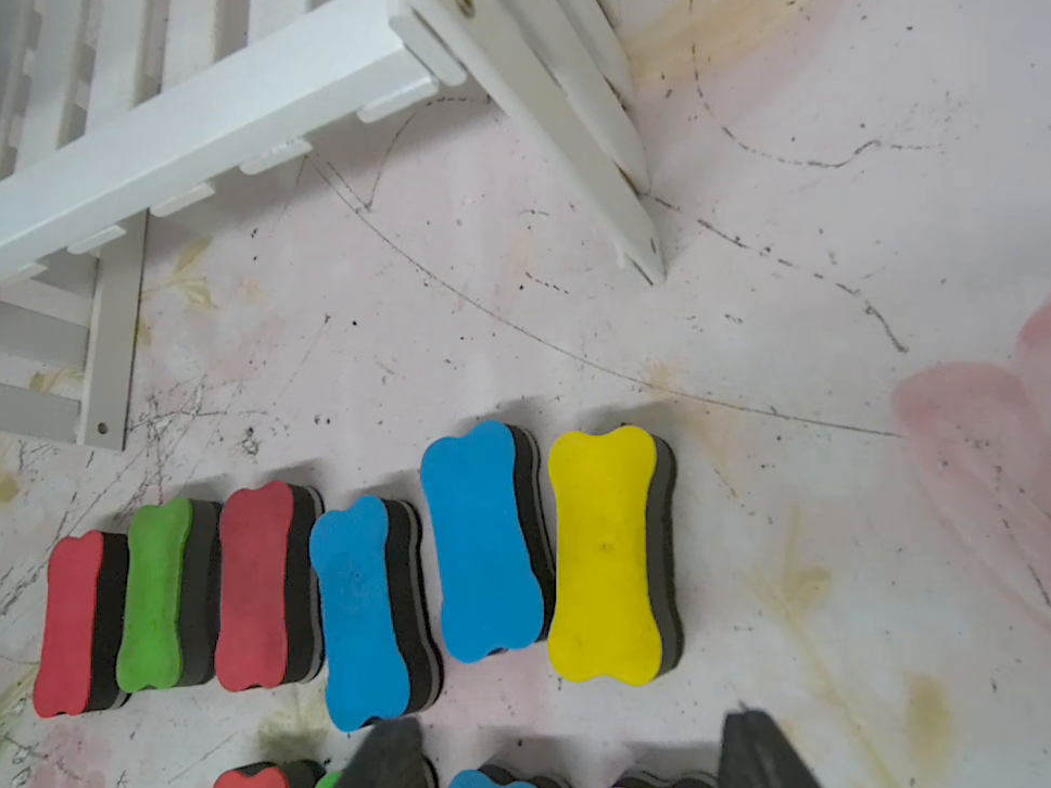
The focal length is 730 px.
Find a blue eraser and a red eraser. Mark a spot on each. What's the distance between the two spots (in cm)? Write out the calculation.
Blue eraser: pixel (481, 480), depth ≈ 25.3 cm
Red eraser: pixel (90, 561), depth ≈ 32.7 cm
Difference across the image ≈ 18.9 cm
Depth difference = 32.7 - 25.3 = 7.4 cm
Straight-line distance = √(difference across the image² + depth difference²) = √(18.9² + 7.4²) = 20.3 cm
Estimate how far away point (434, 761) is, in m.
0.256
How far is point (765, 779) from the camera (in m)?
0.079
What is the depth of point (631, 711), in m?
0.231
